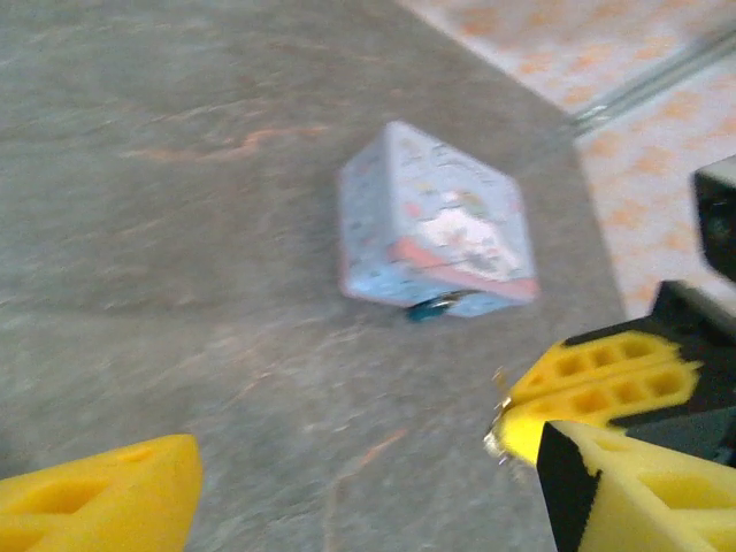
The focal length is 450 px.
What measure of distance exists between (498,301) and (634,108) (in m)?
0.623

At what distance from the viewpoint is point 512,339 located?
1.638ft

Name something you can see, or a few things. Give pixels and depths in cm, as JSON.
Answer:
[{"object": "bench", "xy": [174, 230], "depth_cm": 29.5}, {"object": "pale blue tin", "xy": [437, 220], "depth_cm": 35.2}]

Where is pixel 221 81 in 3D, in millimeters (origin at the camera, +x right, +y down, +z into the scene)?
(-112, -156, 357)

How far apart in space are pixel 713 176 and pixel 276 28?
0.386 meters

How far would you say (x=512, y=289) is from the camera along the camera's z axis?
391 millimetres

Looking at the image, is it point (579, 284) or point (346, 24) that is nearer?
point (346, 24)

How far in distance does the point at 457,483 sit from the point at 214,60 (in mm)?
402

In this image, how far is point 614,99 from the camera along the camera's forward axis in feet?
2.626

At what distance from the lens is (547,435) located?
3.51 inches

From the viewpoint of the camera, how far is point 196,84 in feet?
1.119

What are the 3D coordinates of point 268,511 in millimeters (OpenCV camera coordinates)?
(-58, 144, 277)

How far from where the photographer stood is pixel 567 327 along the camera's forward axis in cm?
58.8

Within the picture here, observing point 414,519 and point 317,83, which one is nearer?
point 414,519

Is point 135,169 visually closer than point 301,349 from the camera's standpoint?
Yes

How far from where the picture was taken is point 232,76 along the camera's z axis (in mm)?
366

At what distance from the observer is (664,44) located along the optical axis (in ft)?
2.326

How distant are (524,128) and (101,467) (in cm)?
74.0
